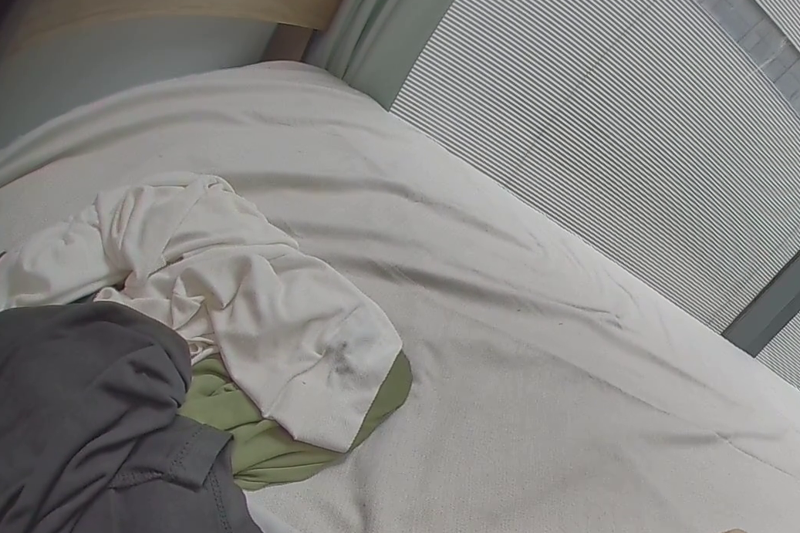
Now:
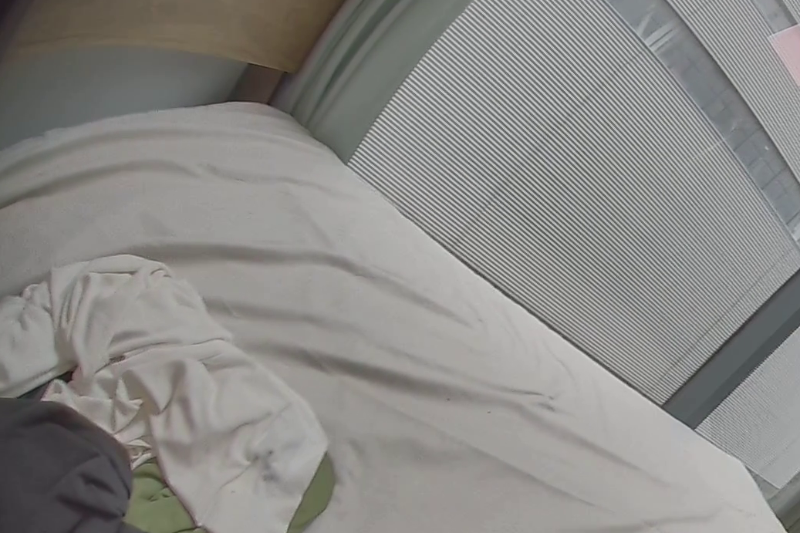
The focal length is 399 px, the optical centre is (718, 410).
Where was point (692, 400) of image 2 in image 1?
[749, 330]
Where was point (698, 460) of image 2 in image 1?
[761, 384]
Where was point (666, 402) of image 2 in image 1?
[725, 330]
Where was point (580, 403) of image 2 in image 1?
[645, 323]
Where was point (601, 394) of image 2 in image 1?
[663, 318]
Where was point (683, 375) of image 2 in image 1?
[738, 305]
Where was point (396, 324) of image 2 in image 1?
[460, 243]
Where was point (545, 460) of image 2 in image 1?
[617, 370]
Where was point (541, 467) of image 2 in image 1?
[614, 376]
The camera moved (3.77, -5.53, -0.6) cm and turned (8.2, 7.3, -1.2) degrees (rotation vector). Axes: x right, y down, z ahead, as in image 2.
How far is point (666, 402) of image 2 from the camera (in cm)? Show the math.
Match in image 1: (725, 330)
Lens distortion: small
Without the rotation = (725, 330) rotated by (-8.2, -7.3, 1.2) degrees = (675, 388)
Disparity in y = 388 − 402 = -14 px
Pixels from centre = 388 − 410 = -22 px
Depth = (focal length × move down − pixels from centre × move ahead) ÷ disparity = (399 × (-5.53) − (-22) × (-0.6)) ÷ (-14) = (-2206.47 − 13.2) ÷ (-14) = -2219.67 ÷ (-14) = 158.5 cm
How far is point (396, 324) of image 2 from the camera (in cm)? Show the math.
Match in image 1: (460, 243)
Lens distortion: too large to triangulate
Depth ≈ 47.4 cm
